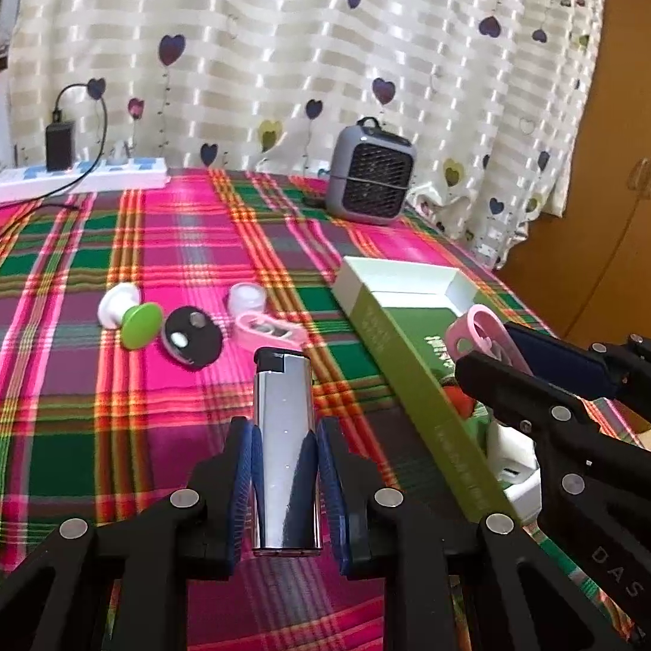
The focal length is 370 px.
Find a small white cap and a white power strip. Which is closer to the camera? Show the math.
Small white cap: pixel (247, 299), depth ≈ 26.5 cm
White power strip: pixel (121, 179), depth ≈ 42.0 cm
Depths: 26.5 < 42.0
Closer to the camera: small white cap
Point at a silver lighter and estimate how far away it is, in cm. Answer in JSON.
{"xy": [286, 452], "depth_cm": 11.3}
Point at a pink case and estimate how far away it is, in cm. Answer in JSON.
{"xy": [268, 333], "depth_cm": 24.3}
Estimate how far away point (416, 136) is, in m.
0.752
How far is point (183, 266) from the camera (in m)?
0.311
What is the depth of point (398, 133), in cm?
74.0
